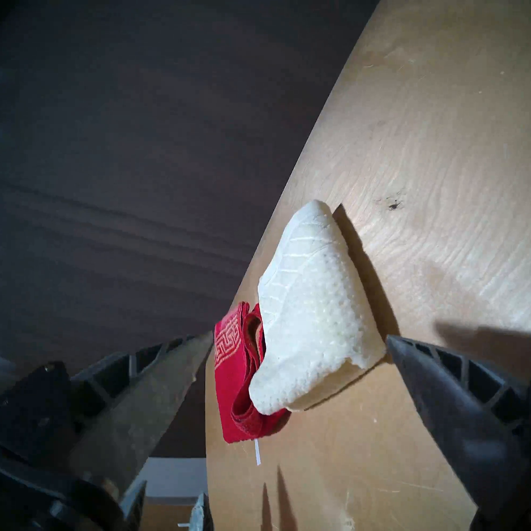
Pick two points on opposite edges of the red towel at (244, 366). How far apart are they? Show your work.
Physical span ~ 18.2 cm
Opposite edges: (235, 307), (257, 438)
Span in pixels = sqrt((257 - 235)**2 + (438 - 307)**2) = 133 px
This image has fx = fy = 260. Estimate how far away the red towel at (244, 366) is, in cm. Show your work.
Depth = focal length * physical span / span in pixels = 260 * 18.2 / 133 = 35.6 cm
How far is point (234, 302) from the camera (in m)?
0.631
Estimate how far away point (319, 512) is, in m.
0.217
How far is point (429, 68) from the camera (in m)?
0.217
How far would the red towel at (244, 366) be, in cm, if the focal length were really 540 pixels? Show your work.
Depth = focal length * physical span / span in pixels = 540 * 18.2 / 133 = 73.9 cm
